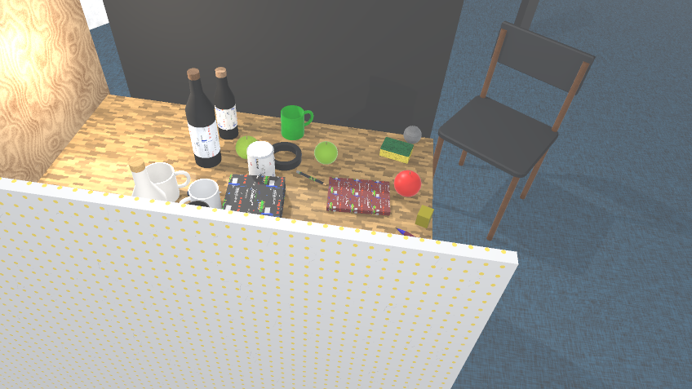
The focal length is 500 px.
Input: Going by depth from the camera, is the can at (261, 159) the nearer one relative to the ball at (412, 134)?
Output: Yep.
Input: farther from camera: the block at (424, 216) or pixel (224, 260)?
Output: The block at (424, 216).
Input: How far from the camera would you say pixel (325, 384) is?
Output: 0.96 m.
